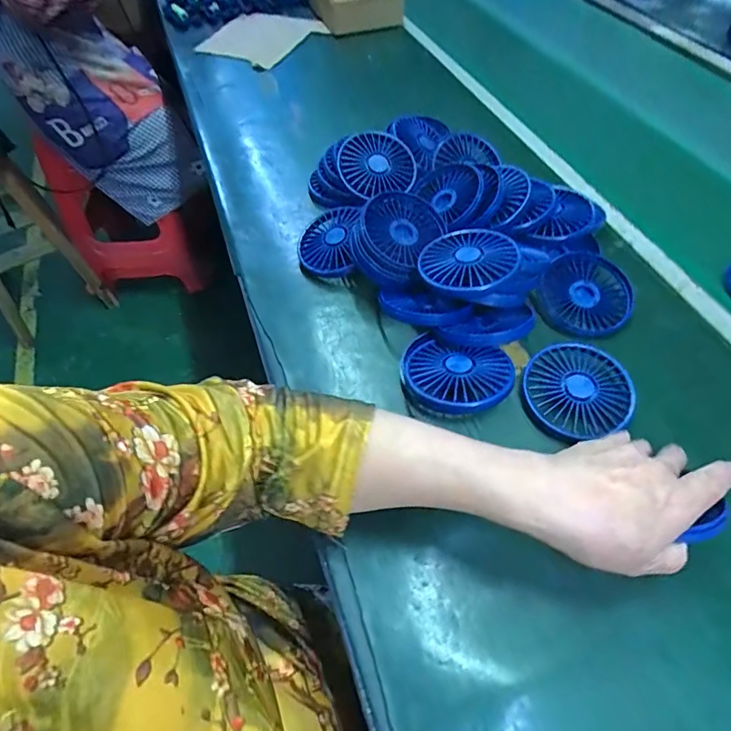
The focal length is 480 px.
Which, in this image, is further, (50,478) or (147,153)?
(147,153)

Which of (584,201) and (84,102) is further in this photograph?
(84,102)

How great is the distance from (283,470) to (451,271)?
0.735 ft

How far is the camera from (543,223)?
1.618 feet

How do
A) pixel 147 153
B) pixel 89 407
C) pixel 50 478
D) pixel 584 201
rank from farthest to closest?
pixel 147 153 > pixel 584 201 > pixel 89 407 > pixel 50 478

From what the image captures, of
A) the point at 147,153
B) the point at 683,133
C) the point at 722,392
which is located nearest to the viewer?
the point at 722,392

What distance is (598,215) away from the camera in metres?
0.508

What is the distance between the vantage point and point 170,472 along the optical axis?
0.829ft

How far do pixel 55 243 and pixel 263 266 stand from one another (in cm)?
80.5

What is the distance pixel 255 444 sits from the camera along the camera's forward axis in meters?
0.308

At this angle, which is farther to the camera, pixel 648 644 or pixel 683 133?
pixel 683 133

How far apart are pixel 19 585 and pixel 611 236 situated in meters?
0.568

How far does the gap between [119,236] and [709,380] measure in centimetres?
127.4

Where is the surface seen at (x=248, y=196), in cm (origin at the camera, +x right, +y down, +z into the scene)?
(-14.0, -20.2, 57.3)

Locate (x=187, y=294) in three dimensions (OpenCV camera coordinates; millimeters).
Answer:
(-504, -201, 1354)

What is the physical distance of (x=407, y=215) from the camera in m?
0.480

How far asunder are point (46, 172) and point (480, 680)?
1218 mm

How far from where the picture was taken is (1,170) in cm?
90.8

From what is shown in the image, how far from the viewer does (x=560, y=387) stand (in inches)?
15.59

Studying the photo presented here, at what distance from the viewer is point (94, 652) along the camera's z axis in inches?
7.26

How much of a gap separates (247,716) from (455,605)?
147 mm

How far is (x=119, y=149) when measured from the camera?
96.4cm

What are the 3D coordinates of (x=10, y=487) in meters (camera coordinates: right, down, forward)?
(-0.132, 0.046, 0.178)
